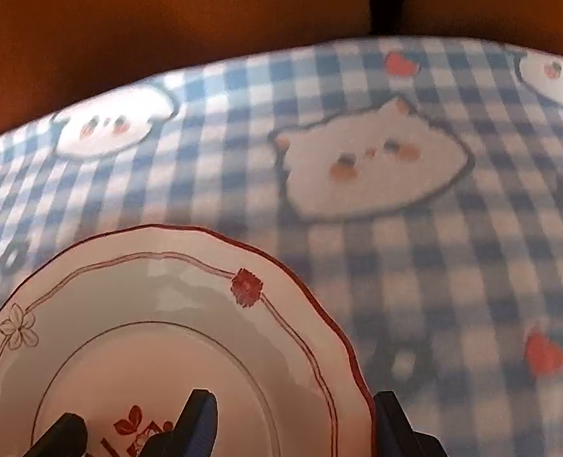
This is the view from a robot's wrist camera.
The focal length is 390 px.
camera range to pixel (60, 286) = 14.1cm
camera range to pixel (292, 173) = 20.2cm
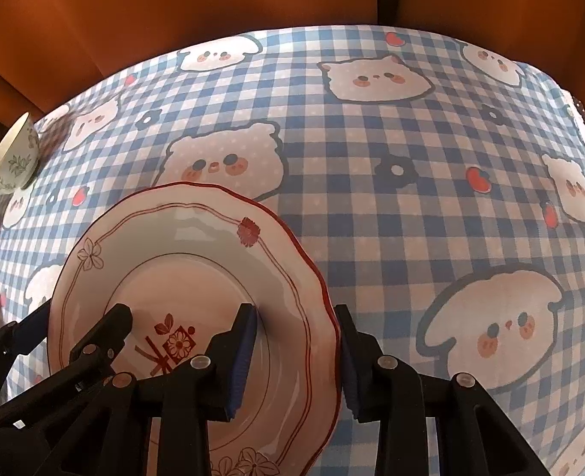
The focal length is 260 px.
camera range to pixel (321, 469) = 9.8cm
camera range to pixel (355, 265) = 14.0cm
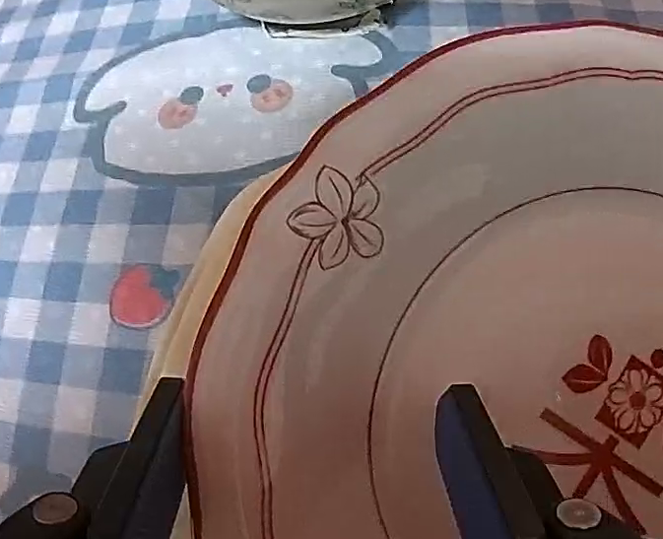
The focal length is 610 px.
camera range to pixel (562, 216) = 13.6cm
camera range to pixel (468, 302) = 13.5cm
